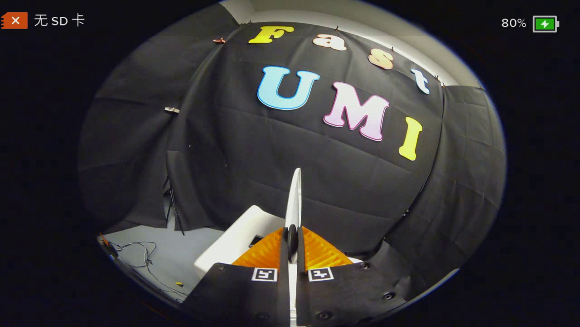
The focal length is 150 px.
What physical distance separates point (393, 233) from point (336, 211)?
25.07 inches

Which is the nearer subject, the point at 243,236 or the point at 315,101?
the point at 243,236

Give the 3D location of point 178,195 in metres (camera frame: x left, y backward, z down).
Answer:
(0.905, -0.843, 0.270)

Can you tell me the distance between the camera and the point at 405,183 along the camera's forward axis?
792 millimetres

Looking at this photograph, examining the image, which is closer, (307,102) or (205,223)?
(307,102)

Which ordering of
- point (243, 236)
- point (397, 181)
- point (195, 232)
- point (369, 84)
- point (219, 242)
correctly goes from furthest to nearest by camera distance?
1. point (195, 232)
2. point (397, 181)
3. point (369, 84)
4. point (243, 236)
5. point (219, 242)

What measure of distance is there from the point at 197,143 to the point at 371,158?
1.15 metres

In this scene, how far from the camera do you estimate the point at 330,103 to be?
2.476ft

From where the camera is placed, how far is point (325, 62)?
2.269 feet

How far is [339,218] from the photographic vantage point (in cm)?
89.3

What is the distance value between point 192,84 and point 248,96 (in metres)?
0.47

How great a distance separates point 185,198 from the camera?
901 millimetres

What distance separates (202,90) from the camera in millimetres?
739

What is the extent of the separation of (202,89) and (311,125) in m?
0.83

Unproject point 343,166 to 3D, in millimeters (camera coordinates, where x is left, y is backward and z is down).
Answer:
(-289, -820, 8)

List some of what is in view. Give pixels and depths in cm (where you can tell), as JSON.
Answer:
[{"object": "loose cable", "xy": [141, 254]}, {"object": "toilet lid", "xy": [294, 199]}, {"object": "black cloth wall", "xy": [226, 150], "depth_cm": 85.4}, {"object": "pale floor", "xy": [171, 259]}]

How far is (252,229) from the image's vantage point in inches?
16.08

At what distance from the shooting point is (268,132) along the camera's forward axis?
81.5 cm
